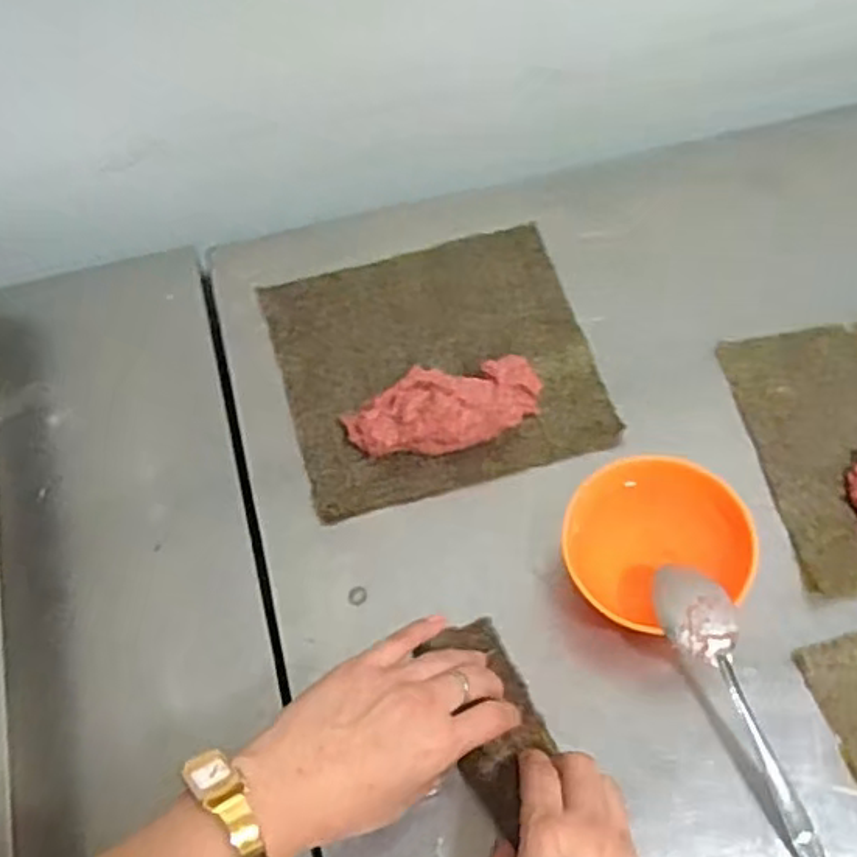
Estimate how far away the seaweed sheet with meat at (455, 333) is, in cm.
57.9
